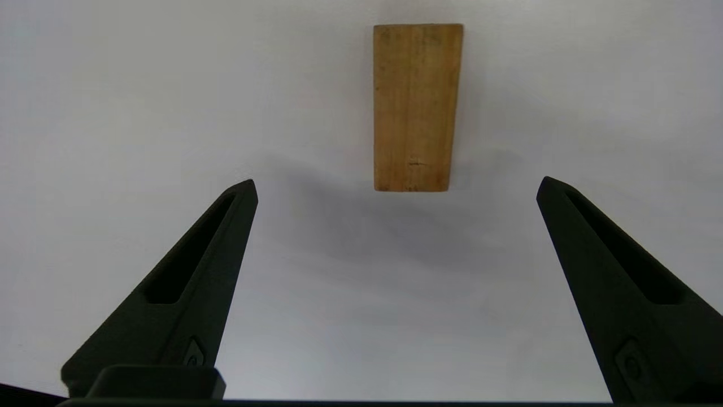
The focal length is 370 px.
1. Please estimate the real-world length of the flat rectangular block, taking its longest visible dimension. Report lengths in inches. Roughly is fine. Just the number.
2
